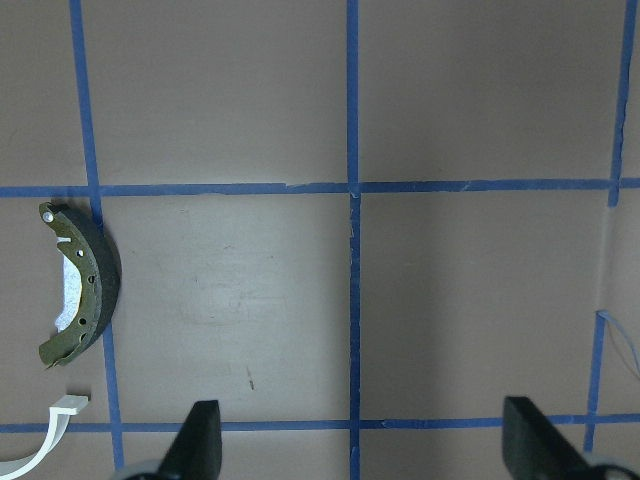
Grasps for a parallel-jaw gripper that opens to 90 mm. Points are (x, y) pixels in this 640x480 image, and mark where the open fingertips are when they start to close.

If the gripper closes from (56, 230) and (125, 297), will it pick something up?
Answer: No

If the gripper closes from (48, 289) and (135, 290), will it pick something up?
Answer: Yes

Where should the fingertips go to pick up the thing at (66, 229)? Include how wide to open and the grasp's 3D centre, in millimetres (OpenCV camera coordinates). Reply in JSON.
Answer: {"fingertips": [[56, 283], [127, 291]], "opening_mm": 67, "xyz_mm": [-218, 43, 438]}

